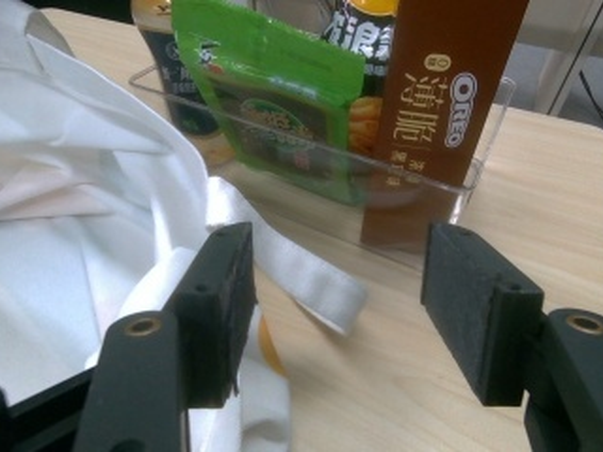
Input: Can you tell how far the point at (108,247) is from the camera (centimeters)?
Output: 28.4
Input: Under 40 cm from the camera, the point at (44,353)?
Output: Yep
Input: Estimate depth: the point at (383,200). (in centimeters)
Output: 26.5
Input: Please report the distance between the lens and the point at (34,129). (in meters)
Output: 0.262
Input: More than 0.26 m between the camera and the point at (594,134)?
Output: Yep
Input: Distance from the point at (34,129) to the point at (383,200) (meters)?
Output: 0.229
